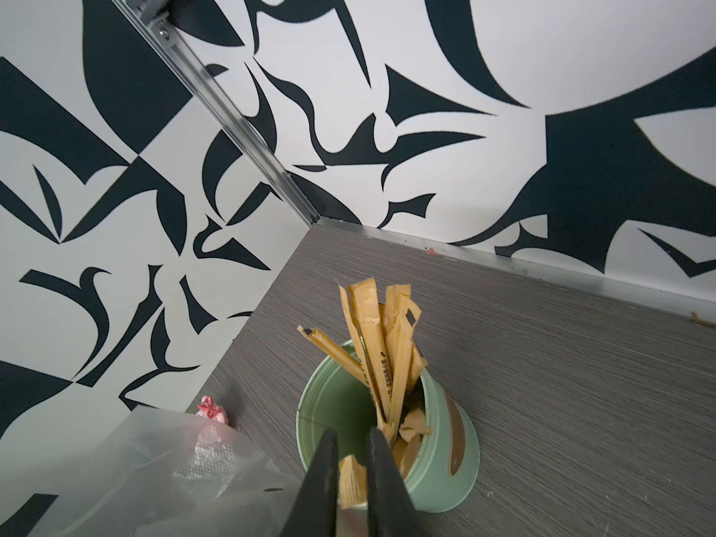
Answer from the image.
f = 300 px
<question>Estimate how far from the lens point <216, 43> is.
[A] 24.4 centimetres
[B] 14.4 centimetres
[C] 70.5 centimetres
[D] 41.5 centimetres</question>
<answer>[D] 41.5 centimetres</answer>
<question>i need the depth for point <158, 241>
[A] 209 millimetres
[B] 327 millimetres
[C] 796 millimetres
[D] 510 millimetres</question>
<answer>[D] 510 millimetres</answer>
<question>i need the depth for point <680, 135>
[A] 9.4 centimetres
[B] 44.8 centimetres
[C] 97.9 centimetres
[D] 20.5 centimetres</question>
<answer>[D] 20.5 centimetres</answer>
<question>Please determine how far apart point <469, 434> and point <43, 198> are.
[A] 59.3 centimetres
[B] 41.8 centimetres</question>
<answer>[A] 59.3 centimetres</answer>
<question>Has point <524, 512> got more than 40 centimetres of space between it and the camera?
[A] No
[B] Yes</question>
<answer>[A] No</answer>
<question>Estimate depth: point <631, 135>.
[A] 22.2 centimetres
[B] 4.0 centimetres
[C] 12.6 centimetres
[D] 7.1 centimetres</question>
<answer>[A] 22.2 centimetres</answer>
